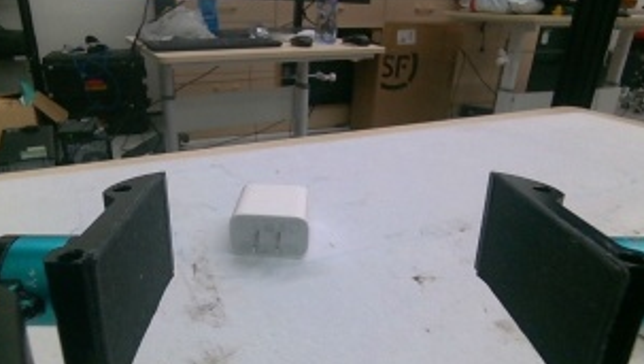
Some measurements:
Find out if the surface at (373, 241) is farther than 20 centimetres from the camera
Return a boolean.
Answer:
true
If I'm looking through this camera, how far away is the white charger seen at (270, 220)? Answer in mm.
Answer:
265 millimetres
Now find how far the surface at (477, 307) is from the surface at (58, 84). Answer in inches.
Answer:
106 inches
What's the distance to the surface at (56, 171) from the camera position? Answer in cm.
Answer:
38 centimetres
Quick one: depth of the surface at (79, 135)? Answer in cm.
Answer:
156 centimetres
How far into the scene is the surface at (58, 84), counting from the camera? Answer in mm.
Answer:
2381 millimetres
